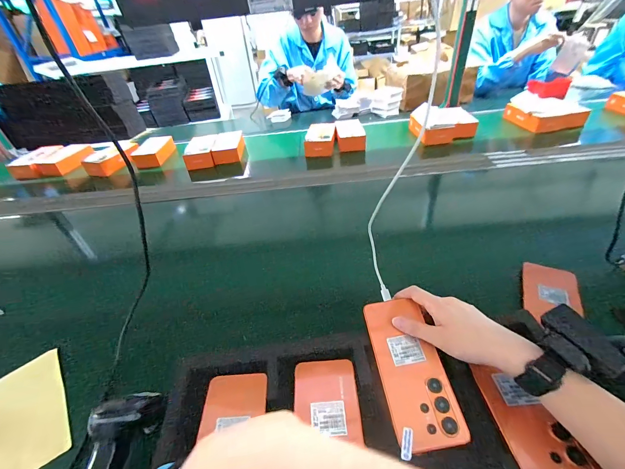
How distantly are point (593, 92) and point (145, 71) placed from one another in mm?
2546

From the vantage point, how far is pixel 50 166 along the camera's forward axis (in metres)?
1.122

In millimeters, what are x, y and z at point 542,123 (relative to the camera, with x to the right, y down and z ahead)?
(801, -386, 998)

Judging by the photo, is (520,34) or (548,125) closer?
(548,125)

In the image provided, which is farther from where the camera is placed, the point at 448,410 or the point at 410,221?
the point at 410,221

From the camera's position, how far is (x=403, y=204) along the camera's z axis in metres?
1.578

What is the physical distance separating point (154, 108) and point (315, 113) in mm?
1206

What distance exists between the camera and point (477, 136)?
1.409 metres

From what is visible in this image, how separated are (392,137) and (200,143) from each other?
36.18 inches

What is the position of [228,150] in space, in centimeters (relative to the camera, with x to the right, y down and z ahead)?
(-30.2, -30.3, 103.6)

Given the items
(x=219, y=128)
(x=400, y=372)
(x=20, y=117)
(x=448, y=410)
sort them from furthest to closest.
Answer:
(x=219, y=128), (x=20, y=117), (x=400, y=372), (x=448, y=410)

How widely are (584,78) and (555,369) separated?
1.715m

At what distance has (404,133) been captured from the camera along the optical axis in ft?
4.657

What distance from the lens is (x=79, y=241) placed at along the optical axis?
4.836 feet

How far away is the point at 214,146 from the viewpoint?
105.9cm

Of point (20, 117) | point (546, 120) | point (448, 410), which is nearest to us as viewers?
point (448, 410)

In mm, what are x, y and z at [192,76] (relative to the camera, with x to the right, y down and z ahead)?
(-878, -1156, 2095)

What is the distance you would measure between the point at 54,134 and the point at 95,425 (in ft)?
5.205

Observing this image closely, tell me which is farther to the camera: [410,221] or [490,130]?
[410,221]

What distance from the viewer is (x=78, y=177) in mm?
1079

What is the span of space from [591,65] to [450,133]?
1.288 meters

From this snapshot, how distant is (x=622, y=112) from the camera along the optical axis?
108.3cm

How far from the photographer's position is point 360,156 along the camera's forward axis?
1.054 metres
